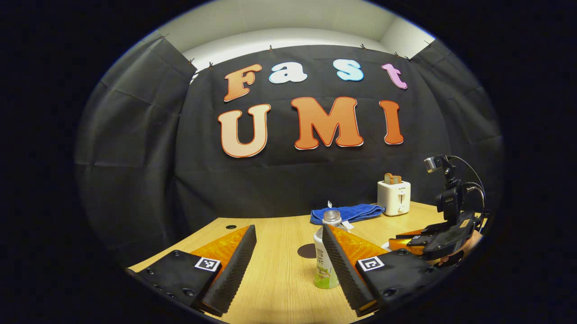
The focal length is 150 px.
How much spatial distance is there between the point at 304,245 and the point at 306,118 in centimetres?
67.0

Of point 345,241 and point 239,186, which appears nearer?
point 345,241

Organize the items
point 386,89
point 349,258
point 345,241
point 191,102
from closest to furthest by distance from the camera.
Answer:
point 349,258
point 345,241
point 386,89
point 191,102

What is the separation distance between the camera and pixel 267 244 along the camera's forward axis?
0.453 meters

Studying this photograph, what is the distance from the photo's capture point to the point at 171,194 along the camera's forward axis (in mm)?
614

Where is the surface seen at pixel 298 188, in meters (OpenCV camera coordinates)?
(0.054, 0.143, 0.732)

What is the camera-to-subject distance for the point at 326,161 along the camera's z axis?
716 millimetres

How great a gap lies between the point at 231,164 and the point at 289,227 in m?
0.481

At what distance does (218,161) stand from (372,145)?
873mm

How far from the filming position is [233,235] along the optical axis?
0.115 metres

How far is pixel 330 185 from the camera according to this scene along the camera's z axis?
0.724 m

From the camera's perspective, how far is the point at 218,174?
75.3 centimetres

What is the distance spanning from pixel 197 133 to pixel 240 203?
0.578 m

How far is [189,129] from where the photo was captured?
0.782m

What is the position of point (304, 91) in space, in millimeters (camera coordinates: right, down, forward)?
(104, -501, 759)

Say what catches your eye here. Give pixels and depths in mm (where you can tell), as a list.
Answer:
- water bottle (325, 265)
- coaster (307, 250): 388 mm

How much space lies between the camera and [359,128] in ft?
2.302

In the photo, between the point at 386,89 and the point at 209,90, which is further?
the point at 209,90
